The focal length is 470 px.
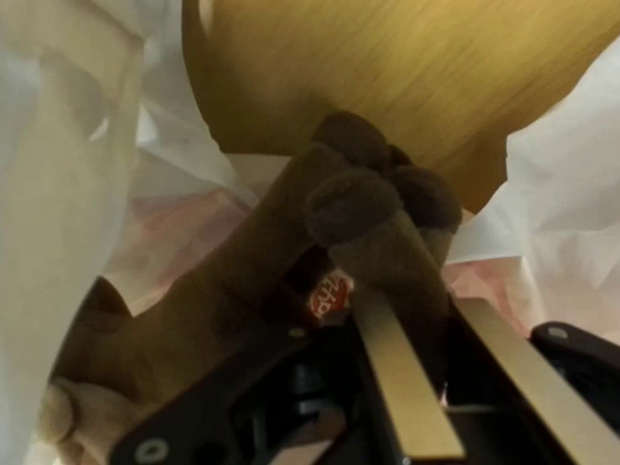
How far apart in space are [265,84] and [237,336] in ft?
0.37

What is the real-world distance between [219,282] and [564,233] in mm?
154

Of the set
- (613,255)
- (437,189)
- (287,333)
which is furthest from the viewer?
(613,255)

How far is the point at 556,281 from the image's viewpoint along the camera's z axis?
0.729 feet

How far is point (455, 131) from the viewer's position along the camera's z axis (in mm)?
192

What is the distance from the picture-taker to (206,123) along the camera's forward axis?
0.22 metres

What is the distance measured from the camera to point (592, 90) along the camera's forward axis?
0.17 m

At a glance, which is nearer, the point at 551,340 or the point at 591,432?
the point at 591,432

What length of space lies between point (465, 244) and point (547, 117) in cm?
6.4

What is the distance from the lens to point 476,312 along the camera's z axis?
131 millimetres

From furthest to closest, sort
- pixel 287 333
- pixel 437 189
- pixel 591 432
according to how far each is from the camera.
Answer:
1. pixel 437 189
2. pixel 287 333
3. pixel 591 432

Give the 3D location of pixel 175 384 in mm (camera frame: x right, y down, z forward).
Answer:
(-40, 45, 139)

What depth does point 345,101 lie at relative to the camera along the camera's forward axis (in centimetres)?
19.6

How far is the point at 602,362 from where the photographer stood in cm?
11.0

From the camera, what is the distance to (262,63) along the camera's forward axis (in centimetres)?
19.7

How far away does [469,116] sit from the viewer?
18.7 centimetres

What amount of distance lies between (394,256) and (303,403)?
0.04 metres

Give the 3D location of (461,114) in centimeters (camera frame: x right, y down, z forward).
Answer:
(6.0, -4.7, 18.7)

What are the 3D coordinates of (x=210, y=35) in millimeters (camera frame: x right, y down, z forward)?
(-41, -81, 194)

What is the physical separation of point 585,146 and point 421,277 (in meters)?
0.10

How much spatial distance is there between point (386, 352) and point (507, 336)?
34 millimetres

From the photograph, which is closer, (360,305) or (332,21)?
(360,305)
